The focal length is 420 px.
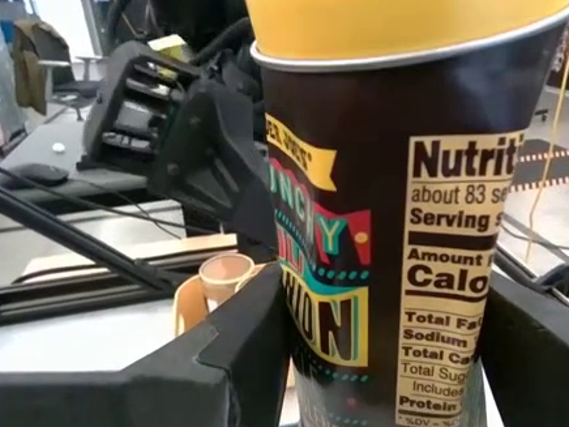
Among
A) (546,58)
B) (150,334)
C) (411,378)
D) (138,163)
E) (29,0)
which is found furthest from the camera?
(29,0)

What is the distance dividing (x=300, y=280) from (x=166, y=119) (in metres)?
0.138

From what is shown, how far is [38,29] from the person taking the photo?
350.8 cm

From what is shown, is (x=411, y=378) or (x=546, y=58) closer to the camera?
(x=546, y=58)

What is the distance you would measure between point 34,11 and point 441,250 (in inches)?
185.08

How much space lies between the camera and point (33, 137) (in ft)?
3.764

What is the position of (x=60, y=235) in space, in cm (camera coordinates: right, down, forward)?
(-27.1, 2.7, 55.8)

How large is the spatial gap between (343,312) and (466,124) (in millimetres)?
40

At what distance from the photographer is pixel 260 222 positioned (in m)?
0.202

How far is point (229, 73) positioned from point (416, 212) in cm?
22.4

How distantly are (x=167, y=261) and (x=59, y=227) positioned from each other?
6.63 inches

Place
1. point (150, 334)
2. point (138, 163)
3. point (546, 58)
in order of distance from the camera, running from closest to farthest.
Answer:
point (546, 58), point (138, 163), point (150, 334)

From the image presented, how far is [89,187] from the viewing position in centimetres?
85.3

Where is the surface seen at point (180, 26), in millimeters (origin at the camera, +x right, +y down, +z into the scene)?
(-61, -112, 261)

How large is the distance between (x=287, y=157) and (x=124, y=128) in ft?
0.464

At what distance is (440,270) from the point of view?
0.223 feet

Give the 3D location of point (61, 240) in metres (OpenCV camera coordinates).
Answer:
(-0.271, 0.034, 0.560)

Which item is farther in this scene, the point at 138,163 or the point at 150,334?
the point at 150,334

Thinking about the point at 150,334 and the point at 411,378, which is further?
the point at 150,334

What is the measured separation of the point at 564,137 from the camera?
13.370 feet

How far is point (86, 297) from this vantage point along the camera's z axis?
24.41 inches

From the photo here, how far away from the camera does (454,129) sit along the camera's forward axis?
0.189ft

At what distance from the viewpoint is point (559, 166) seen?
10.953 ft
